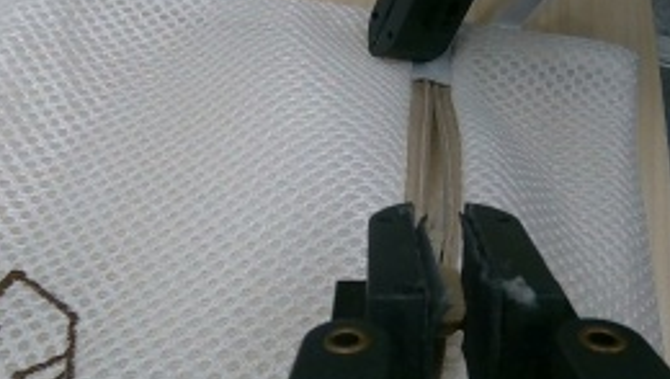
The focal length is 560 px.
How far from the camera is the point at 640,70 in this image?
0.20 metres

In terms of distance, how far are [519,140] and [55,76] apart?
14.8cm

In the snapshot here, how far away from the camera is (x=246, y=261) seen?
0.15m

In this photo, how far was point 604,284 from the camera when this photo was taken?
0.15m

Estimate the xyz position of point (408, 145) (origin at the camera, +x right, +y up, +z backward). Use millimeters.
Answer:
(23, 14, -175)

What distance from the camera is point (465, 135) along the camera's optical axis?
0.576 feet

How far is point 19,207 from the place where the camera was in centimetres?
16.0

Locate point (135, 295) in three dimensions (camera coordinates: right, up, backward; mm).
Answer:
(-50, -27, -147)

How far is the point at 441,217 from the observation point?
15.8 centimetres

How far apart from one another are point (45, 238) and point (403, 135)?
10.5 cm

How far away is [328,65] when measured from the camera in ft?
0.64

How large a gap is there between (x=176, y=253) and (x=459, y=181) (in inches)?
3.24

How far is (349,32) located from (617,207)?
0.11 metres

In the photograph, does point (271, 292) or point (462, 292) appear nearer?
point (462, 292)

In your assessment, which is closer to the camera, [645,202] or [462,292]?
[462,292]

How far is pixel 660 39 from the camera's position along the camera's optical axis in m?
1.36

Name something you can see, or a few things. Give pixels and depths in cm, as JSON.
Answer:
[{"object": "tan zipper", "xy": [436, 145], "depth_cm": 17.4}]

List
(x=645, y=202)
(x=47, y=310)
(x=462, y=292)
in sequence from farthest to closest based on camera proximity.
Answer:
(x=645, y=202), (x=47, y=310), (x=462, y=292)
